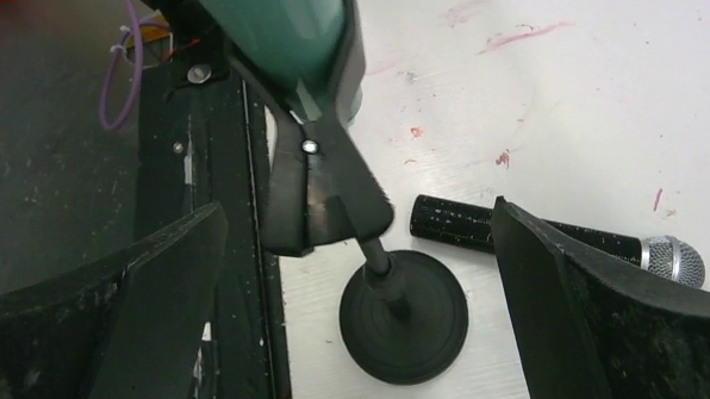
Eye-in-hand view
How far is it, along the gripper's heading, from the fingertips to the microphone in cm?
About 13.1 cm along the axis.
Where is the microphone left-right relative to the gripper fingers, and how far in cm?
Probably 7.3 cm to the right.
